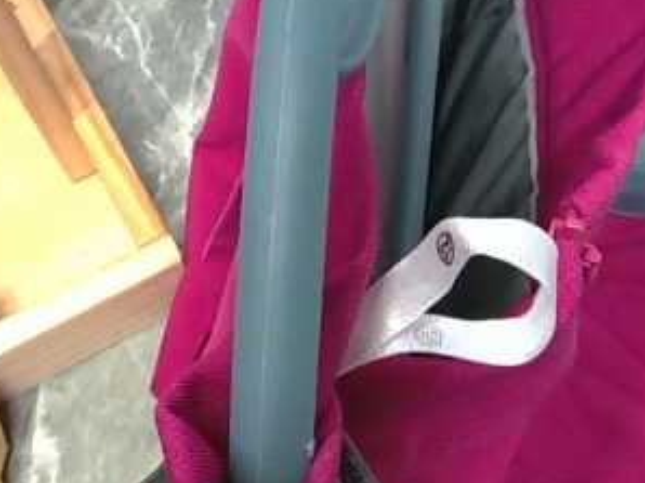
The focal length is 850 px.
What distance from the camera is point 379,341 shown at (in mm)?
145

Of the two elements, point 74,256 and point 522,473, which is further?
point 74,256

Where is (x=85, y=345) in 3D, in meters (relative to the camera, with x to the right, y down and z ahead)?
(-0.121, 0.053, 0.428)

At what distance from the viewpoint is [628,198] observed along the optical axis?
386 millimetres

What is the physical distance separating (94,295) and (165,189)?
0.332 feet

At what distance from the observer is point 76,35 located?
0.532m

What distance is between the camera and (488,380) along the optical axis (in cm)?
15.2

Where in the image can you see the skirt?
[574, 438]

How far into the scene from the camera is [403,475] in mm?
165

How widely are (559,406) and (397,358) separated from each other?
0.288 m

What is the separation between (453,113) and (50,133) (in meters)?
0.305

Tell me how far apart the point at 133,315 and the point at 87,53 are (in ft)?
0.609

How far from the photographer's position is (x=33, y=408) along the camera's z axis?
431 mm

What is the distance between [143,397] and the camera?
0.432 metres

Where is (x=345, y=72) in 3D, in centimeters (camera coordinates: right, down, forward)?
(0.3, -2.0, 10.5)

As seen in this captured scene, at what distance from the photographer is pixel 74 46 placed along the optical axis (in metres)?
0.528
